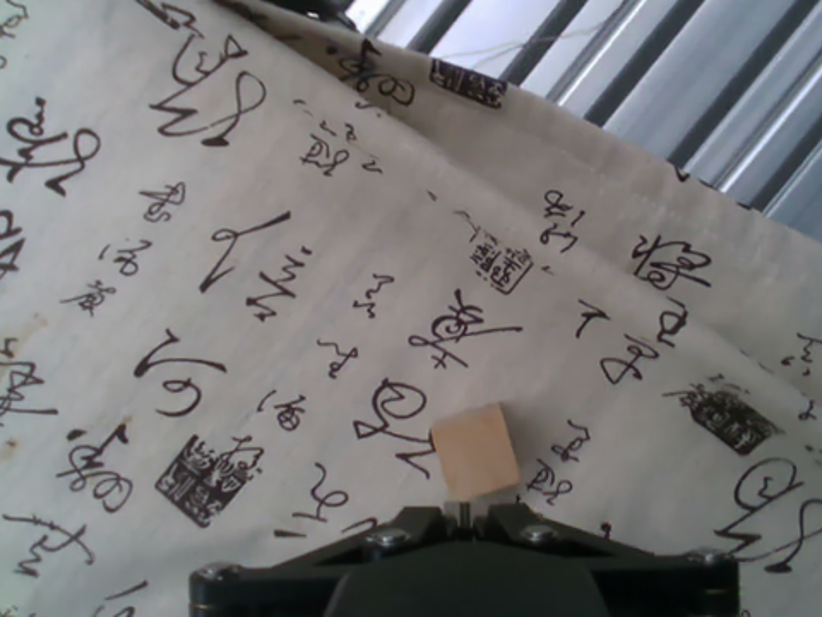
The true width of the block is 1in.
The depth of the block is 12in.
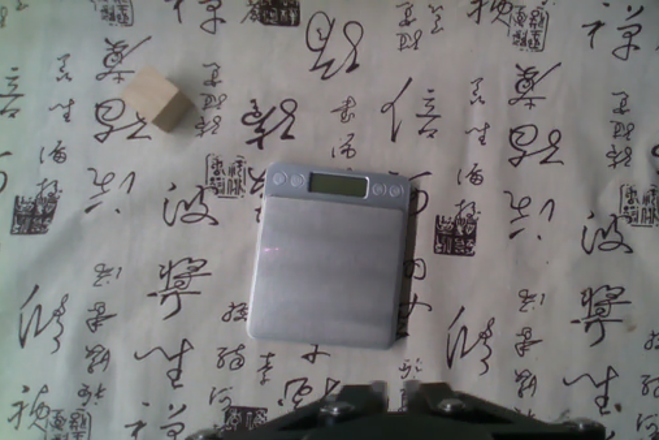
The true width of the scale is 4in.
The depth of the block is 16in.
